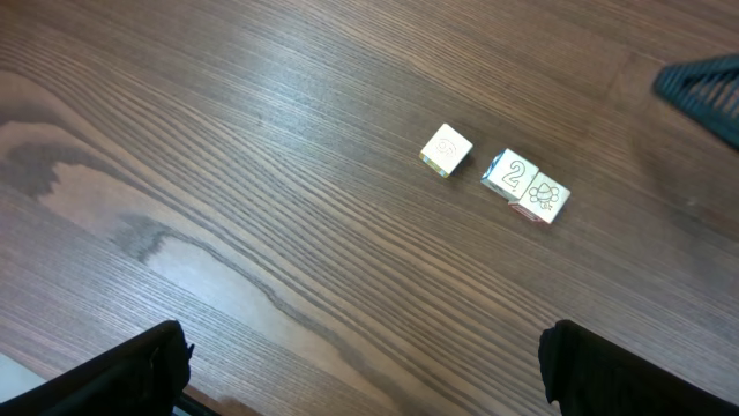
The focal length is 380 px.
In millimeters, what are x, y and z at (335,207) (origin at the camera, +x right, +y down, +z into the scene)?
(-31, -1, 332)

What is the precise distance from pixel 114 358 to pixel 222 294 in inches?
11.19

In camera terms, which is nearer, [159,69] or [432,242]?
[432,242]

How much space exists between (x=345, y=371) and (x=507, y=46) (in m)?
0.317

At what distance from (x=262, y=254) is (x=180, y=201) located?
0.300 feet

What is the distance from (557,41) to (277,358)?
37.1cm

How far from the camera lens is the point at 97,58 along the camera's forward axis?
0.352 m

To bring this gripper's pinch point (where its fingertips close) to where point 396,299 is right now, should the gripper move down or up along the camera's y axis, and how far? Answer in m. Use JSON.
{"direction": "down", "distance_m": 0.046}

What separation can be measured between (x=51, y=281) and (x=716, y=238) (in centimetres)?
59.3

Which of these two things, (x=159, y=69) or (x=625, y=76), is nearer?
(x=625, y=76)

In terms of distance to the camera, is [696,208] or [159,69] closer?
[696,208]

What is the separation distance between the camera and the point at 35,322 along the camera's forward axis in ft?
1.153

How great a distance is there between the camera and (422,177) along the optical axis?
1.073ft

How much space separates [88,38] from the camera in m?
0.353

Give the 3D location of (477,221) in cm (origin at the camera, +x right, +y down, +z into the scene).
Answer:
(9.2, 1.1, 32.3)

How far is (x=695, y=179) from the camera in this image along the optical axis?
12.22 inches

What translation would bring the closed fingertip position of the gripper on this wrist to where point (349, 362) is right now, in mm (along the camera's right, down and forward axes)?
(-18, 101, 233)

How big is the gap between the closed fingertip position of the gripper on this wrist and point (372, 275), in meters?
0.234

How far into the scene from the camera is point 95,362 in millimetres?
69

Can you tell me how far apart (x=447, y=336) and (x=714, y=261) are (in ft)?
0.752

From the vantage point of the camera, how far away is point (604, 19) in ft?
1.049

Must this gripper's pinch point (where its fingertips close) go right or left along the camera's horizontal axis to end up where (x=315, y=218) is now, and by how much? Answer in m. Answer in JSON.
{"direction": "left", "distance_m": 0.048}

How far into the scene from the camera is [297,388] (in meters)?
0.331

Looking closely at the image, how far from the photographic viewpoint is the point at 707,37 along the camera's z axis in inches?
12.33

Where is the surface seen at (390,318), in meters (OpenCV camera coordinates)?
(0.017, 0.095, 0.326)
